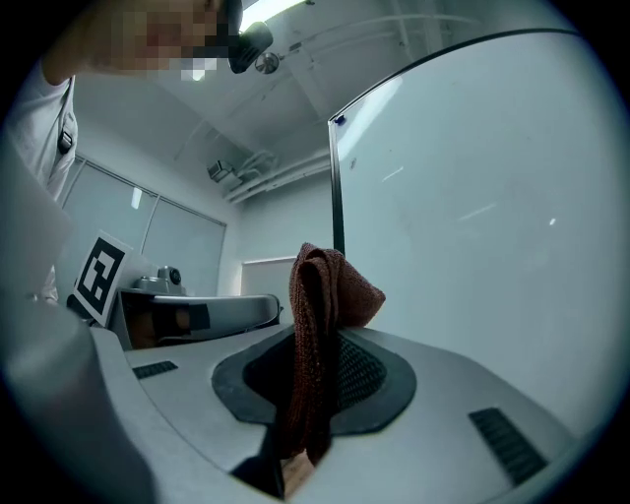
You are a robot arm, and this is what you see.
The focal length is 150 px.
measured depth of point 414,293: 0.14 metres
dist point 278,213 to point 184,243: 1.50 metres
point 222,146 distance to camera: 2.12 metres
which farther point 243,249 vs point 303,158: point 243,249
